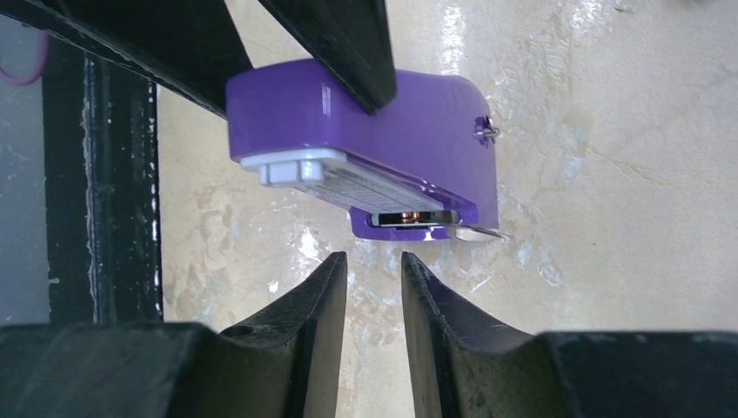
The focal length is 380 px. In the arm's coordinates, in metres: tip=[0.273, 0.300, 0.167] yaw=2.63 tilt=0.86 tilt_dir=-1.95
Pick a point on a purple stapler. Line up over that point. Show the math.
Purple stapler: at (409, 113)
Going straight down, the gripper lands at: (401, 255)
Error right in the image ≈ 0.016 m
Error up in the image ≈ 0.064 m
Image right, in the arm's axes = (cos(yaw), sin(yaw)) = (cos(2.63), sin(2.63)) = (-0.872, 0.490)
Image up, in the arm's axes = (-sin(yaw), cos(yaw)) = (-0.490, -0.872)
Move = error right * image right + error up * image up = 0.016 * (-0.872, 0.490) + 0.064 * (-0.490, -0.872) = (-0.045, -0.048) m
Target = tip + move = (0.273, 0.300) + (-0.045, -0.048) = (0.228, 0.252) m
Distance to move = sqrt((-0.045)^2 + (-0.048)^2) = 0.066 m
Lined up to begin with (within 0.02 m)? 0.066 >= 0.02, so no
